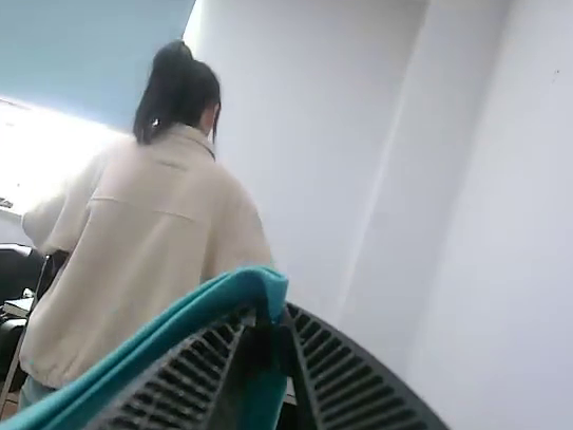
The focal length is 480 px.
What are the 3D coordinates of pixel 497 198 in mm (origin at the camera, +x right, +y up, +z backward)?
(591, 47, -1332)

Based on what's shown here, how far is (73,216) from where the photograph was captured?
3.393ft

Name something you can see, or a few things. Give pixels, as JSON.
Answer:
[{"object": "teal shirt", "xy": [178, 336]}]

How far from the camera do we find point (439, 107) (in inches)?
67.96

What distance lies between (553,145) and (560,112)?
8.5cm

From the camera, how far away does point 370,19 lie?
6.411 feet

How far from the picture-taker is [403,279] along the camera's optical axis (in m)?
1.67

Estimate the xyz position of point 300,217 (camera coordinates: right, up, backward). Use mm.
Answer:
(55, -9, -1920)

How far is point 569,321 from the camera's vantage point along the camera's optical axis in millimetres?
873

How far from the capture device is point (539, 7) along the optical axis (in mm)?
1450

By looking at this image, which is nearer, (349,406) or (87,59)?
(349,406)

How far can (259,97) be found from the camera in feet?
6.51

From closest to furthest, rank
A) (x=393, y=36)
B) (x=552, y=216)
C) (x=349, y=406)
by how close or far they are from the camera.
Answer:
(x=349, y=406) < (x=552, y=216) < (x=393, y=36)

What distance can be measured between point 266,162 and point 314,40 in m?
0.54

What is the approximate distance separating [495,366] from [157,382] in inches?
44.97

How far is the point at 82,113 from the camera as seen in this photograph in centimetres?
203.9

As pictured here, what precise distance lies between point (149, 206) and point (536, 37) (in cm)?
120.6

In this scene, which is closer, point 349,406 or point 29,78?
point 349,406
